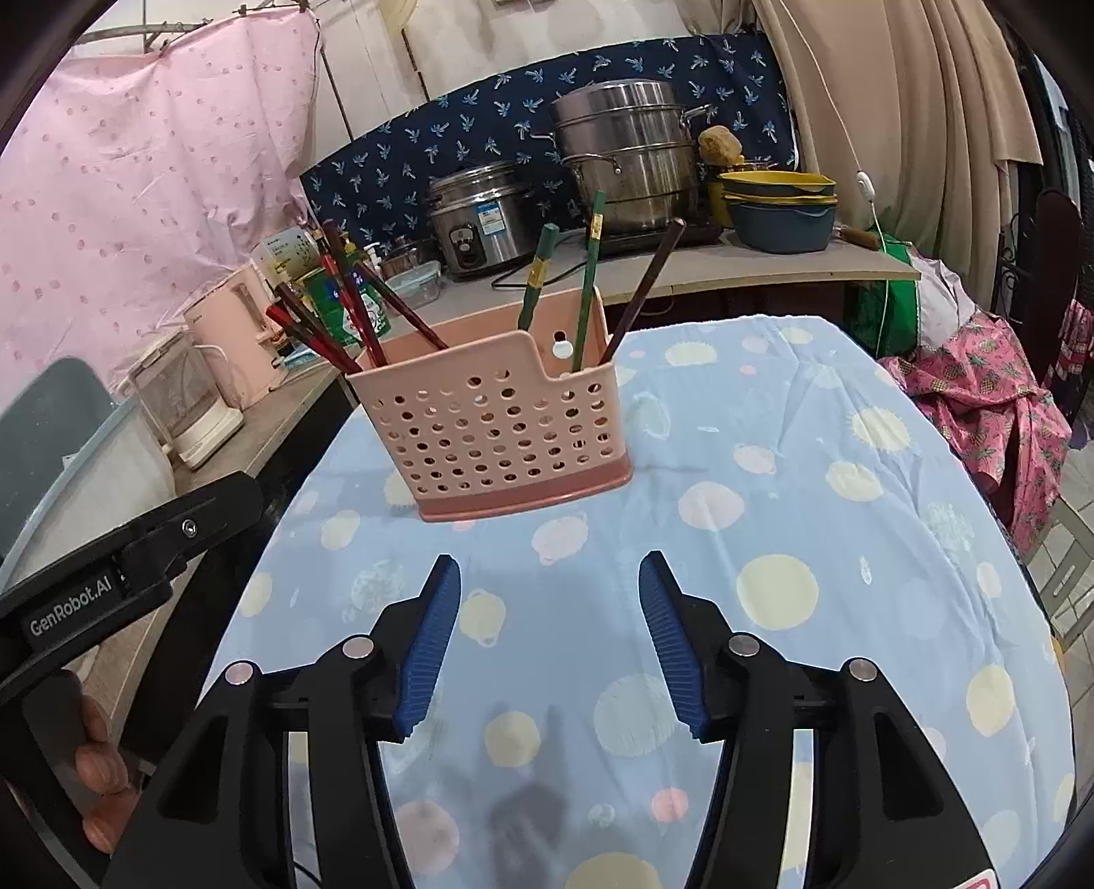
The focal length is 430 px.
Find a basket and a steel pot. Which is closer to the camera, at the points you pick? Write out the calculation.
Basket: pixel (484, 427), depth ~ 29.6 cm
Steel pot: pixel (624, 137), depth ~ 61.1 cm
Depths: 29.6 < 61.1
Closer to the camera: basket
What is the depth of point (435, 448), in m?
0.31
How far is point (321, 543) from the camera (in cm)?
36.5
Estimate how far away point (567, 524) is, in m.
0.32
